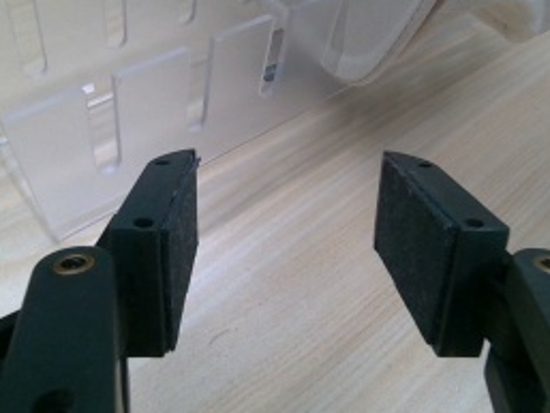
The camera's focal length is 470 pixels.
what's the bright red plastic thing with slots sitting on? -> it's clear, not red, and it's on a pale wood-look surface
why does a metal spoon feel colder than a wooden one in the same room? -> metal conducts heat away from your hand faster than wood does.
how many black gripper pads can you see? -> two
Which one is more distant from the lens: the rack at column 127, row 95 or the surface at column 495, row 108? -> the surface at column 495, row 108
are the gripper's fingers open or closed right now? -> the gripper is open.
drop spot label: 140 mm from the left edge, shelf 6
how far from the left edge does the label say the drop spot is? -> 140 mm
